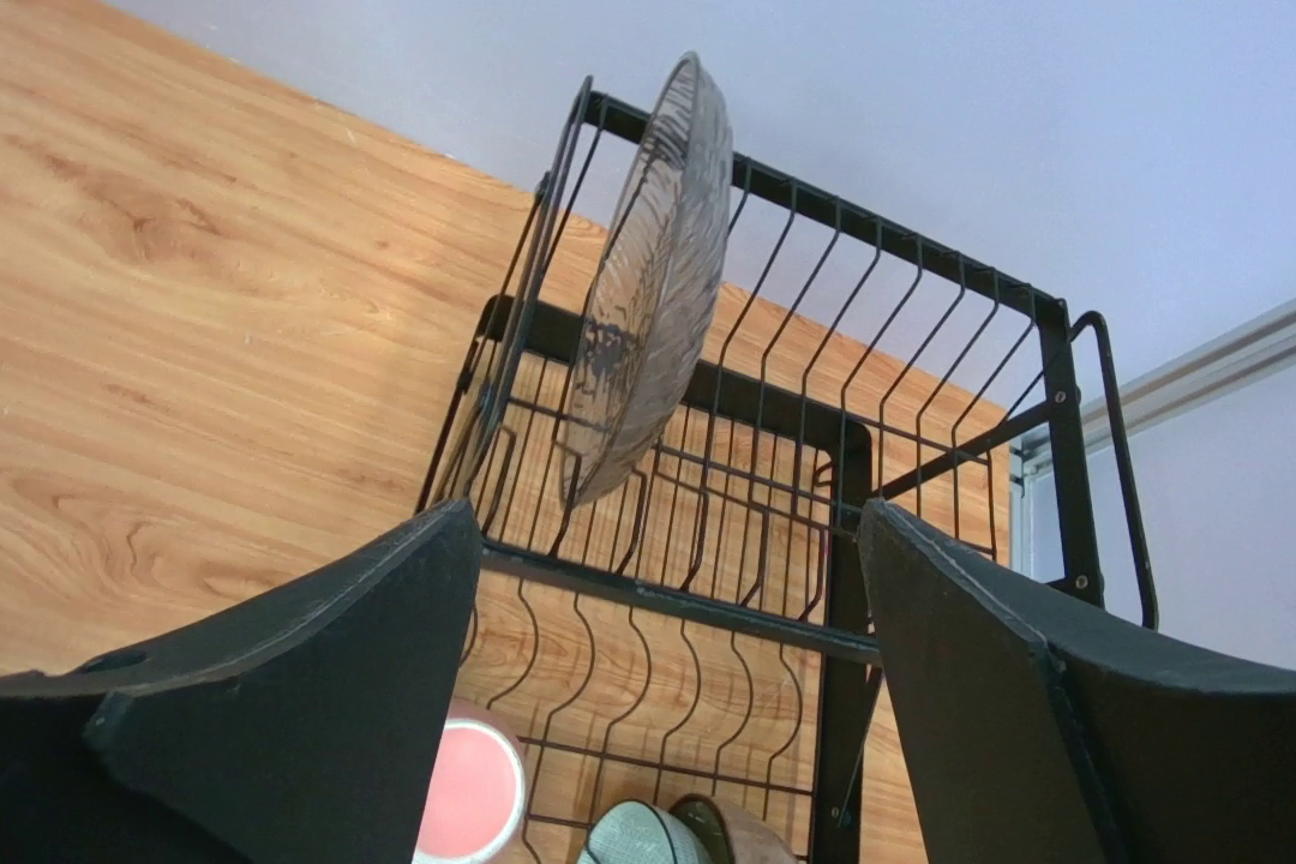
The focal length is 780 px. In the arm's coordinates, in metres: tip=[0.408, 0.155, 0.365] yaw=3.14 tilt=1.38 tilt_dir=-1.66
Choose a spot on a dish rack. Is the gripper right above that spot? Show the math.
Dish rack: pixel (670, 658)
Going straight down, the gripper lands at: (443, 724)
Gap right in the picture ≈ 0.133 m
Gap up in the picture ≈ 0.044 m
Picture right, in the arm's axes = (cos(yaw), sin(yaw)) = (cos(3.14), sin(3.14)) = (-1.000, 0.002)
Picture up, in the arm's axes = (-sin(yaw), cos(yaw)) = (-0.002, -1.000)
Move = gap right × picture right + gap up × picture up = 0.133 × (-1.000, 0.002) + 0.044 × (-0.002, -1.000) = (-0.133, -0.044) m
Target = tip + move = (0.408, 0.155) + (-0.133, -0.044) = (0.275, 0.111) m
Length of the move = √((-0.133)² + (-0.044)²) = 0.140 m
Lined up (within 0.02 m)? 0.140 ≥ 0.02, so no
